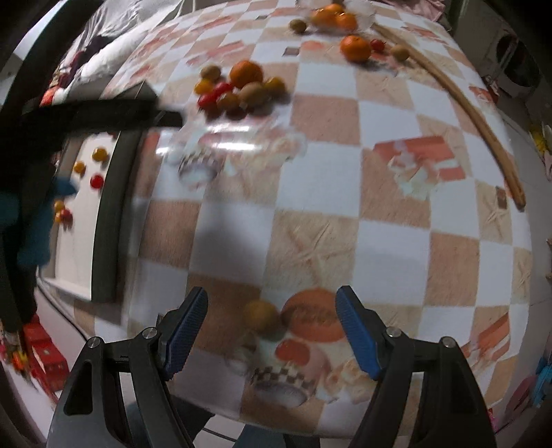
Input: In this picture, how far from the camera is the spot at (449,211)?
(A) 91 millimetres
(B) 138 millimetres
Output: B
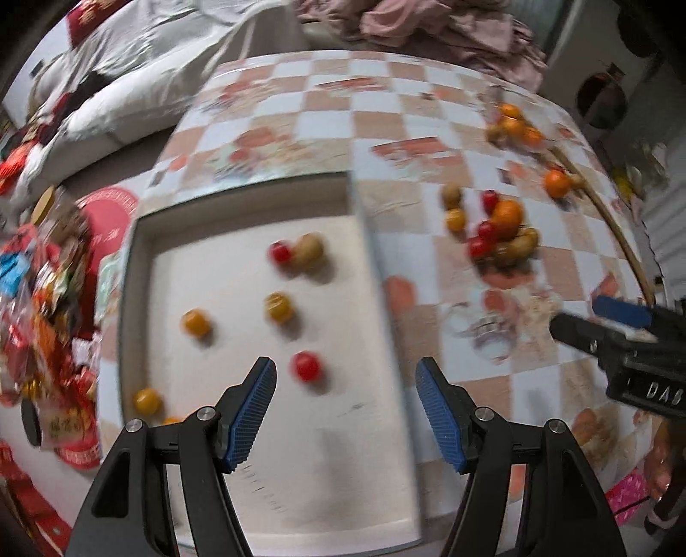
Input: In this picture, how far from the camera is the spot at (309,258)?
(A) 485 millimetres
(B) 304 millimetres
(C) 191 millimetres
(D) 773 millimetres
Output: C
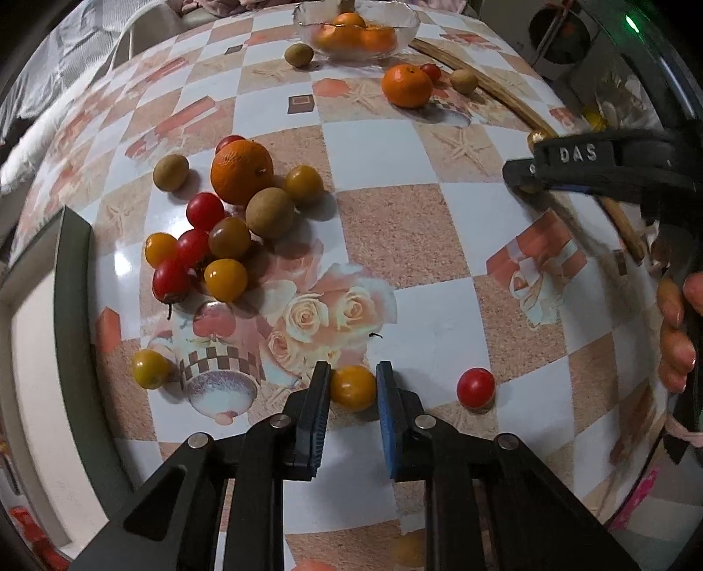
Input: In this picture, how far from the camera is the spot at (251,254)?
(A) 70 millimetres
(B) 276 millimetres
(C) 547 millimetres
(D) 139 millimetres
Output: D
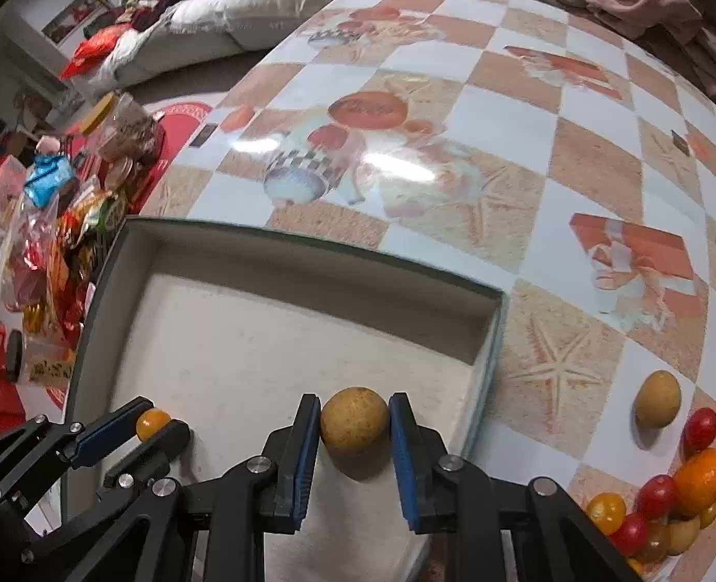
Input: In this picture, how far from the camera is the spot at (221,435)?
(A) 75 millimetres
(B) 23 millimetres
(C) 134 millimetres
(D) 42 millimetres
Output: C
